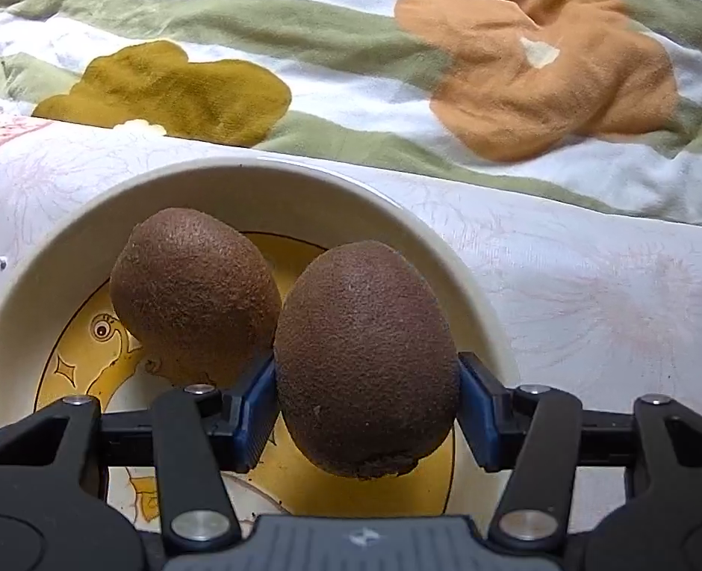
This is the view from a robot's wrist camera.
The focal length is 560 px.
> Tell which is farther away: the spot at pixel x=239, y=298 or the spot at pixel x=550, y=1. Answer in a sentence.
The spot at pixel x=550, y=1, it's more distant.
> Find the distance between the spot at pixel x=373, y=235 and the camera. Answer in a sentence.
I'd estimate 19.6 centimetres.
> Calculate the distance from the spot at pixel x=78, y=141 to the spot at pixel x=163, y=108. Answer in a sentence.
I get 23.7 centimetres.
